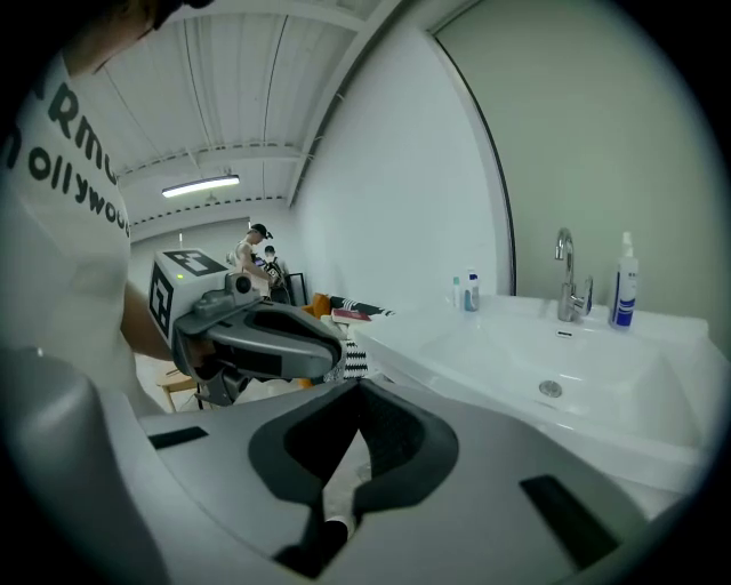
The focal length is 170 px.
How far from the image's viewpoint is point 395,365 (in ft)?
1.260

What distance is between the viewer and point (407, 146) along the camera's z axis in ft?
2.507

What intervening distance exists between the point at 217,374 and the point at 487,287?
0.793 m

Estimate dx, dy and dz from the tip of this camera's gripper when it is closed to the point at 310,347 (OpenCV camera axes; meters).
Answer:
(-0.032, -0.014, 0.014)

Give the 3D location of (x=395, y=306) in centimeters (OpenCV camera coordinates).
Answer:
(21.5, 8.4, 115.2)

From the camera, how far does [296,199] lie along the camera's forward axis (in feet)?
10.534

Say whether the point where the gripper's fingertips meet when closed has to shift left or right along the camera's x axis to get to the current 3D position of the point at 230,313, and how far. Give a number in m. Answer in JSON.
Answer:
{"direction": "left", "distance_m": 0.115}

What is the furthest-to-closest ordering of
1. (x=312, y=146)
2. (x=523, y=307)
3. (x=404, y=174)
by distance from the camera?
1. (x=312, y=146)
2. (x=404, y=174)
3. (x=523, y=307)

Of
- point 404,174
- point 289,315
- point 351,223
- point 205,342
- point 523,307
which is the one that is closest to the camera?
point 205,342

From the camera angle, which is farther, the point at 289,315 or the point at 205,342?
the point at 289,315

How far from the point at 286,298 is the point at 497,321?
3039 millimetres

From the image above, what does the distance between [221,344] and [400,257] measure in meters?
1.008

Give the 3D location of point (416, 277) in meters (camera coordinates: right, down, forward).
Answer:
(0.294, -0.097, 0.940)

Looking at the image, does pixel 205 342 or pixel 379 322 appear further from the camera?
pixel 379 322

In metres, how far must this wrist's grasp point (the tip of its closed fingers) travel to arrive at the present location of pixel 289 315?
0.098

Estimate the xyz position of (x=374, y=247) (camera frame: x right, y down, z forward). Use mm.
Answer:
(75, -345, 1237)

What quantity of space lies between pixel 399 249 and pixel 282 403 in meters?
1.034

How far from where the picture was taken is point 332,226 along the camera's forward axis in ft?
6.006

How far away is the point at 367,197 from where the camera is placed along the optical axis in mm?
1192

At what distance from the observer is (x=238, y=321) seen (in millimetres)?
130

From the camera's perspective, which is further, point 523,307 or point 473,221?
point 473,221

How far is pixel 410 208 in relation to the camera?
0.871 meters

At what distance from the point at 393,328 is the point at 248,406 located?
492 mm

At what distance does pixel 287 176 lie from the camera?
271.6 centimetres

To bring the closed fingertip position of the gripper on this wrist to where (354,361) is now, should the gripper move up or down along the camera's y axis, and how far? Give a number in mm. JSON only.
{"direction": "down", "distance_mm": 319}

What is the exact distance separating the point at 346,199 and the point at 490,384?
1.637 meters

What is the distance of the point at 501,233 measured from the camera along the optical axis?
56.9 centimetres
